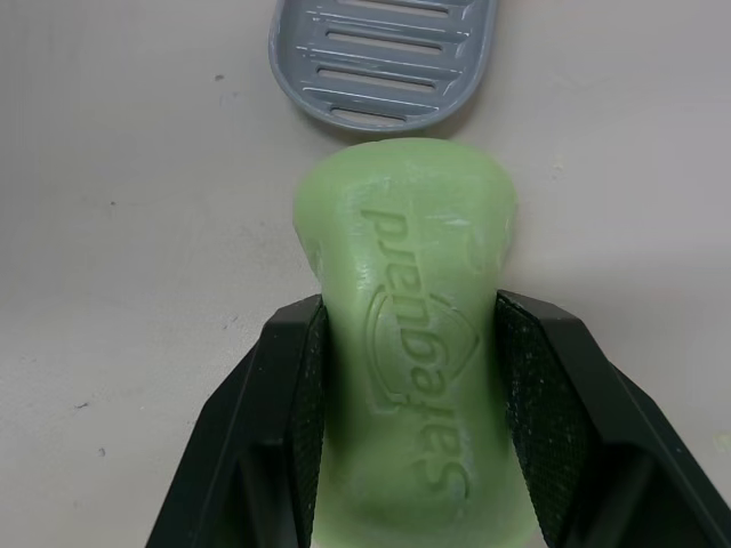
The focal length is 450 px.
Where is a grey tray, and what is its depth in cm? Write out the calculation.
Pixel: (369, 65)
Edges: (272, 66), (484, 66)
Apparent size = 484 - 272 = 212 px
Physical size: about 5.5 cm
Distance = focal length * physical size / apparent size = 450 * 5.5 / 212 = 11.7 cm
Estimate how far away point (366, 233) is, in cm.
8.8
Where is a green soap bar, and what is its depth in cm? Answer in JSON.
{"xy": [402, 219], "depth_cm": 8.7}
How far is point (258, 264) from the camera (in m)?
0.111
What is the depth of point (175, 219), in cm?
11.7
